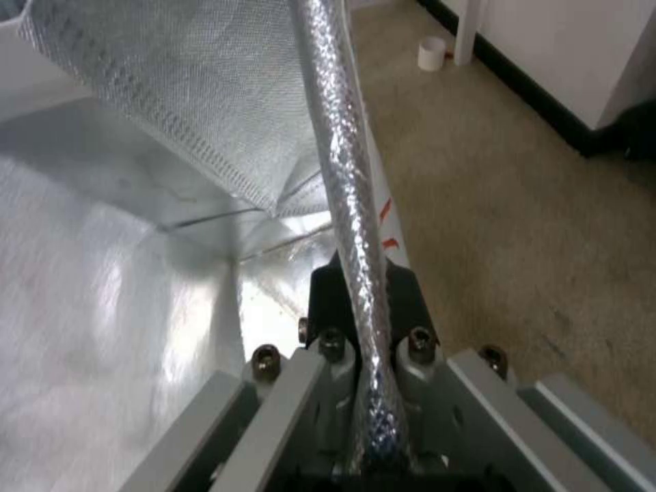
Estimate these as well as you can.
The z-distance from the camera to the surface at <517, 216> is 72 cm.
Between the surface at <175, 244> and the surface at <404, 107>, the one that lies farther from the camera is the surface at <404, 107>.
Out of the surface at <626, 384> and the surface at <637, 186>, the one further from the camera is the surface at <637, 186>.
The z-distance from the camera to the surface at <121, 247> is 23 cm.
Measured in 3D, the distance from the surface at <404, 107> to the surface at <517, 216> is 40 cm.
